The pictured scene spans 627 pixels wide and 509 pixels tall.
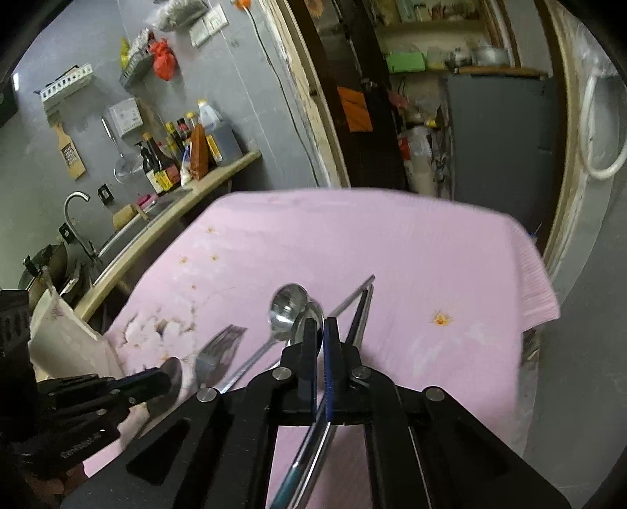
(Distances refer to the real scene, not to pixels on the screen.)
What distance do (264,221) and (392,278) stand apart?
184mm

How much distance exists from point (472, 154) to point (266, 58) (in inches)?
29.66

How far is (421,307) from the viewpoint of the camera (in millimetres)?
156

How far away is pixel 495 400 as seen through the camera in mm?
92

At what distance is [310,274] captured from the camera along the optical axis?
0.703ft

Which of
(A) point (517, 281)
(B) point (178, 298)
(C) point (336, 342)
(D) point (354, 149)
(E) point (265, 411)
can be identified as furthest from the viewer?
(D) point (354, 149)

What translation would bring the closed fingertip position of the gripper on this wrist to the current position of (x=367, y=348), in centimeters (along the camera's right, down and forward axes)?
(3.3, 1.8, 1.9)

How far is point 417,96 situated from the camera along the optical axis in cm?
128.9

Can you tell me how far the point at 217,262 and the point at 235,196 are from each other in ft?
0.53

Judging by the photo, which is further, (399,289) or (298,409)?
(399,289)

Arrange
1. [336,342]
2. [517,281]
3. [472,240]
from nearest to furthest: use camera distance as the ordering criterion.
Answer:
[336,342]
[517,281]
[472,240]

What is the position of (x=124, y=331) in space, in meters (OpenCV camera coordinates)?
(-0.264, 0.092, 0.248)

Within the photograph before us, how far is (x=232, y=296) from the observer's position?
0.740 feet

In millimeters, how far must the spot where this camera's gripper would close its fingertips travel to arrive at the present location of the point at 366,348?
42

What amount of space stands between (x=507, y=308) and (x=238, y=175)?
895 mm

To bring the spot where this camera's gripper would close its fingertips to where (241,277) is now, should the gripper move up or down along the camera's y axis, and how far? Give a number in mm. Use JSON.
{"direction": "up", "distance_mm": 24}

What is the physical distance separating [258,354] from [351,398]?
0.11 metres

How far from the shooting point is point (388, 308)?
16.6 centimetres

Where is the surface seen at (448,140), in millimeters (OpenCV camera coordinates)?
(702, -654, 1015)

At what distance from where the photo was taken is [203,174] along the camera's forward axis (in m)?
0.70

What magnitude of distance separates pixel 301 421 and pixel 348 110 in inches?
58.09

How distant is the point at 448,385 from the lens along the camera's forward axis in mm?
111

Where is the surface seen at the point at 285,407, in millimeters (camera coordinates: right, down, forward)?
(-10, 47, 69)

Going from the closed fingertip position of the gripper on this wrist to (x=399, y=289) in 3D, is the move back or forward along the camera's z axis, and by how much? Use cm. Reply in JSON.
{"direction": "forward", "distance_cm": 4.5}

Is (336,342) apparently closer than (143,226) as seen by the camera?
Yes

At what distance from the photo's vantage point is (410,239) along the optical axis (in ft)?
0.68

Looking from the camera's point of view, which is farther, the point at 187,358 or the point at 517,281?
the point at 187,358
